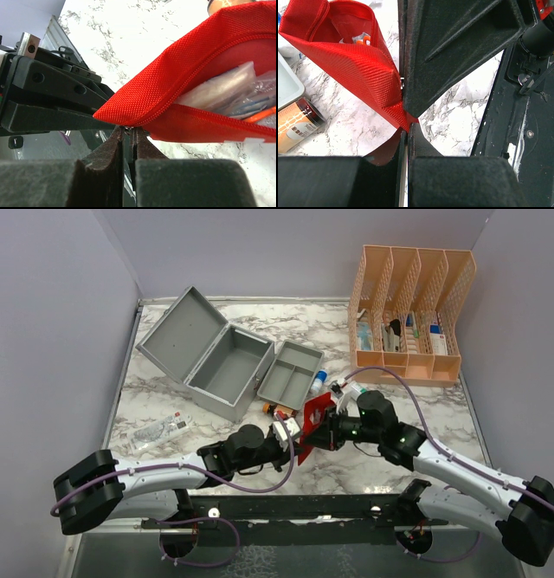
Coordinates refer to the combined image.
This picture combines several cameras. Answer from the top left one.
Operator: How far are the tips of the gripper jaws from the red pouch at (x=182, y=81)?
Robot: about 5.7 cm
